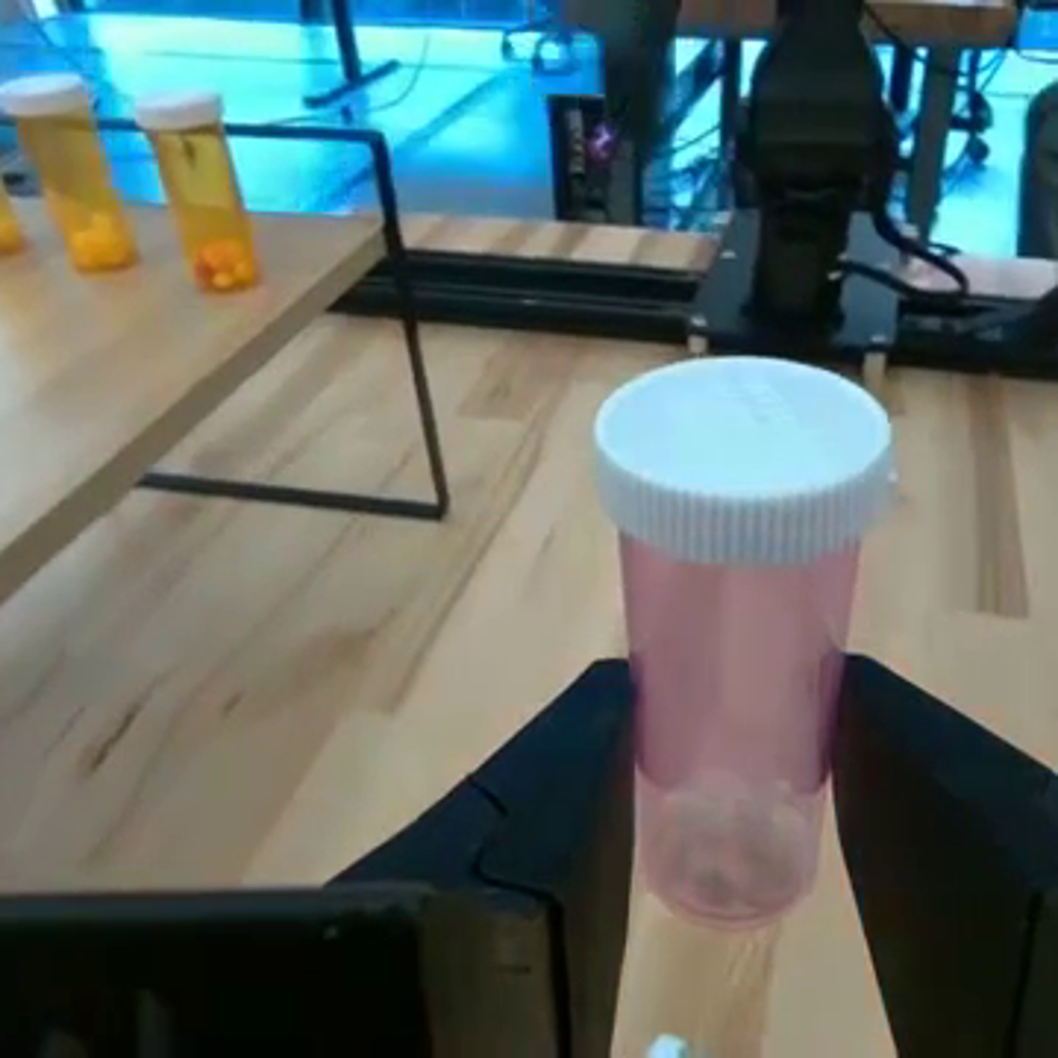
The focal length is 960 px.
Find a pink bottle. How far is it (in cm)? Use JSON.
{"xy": [742, 442], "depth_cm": 8.8}
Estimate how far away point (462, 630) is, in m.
0.414
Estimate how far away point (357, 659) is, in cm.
40.1
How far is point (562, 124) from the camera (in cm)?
254.9
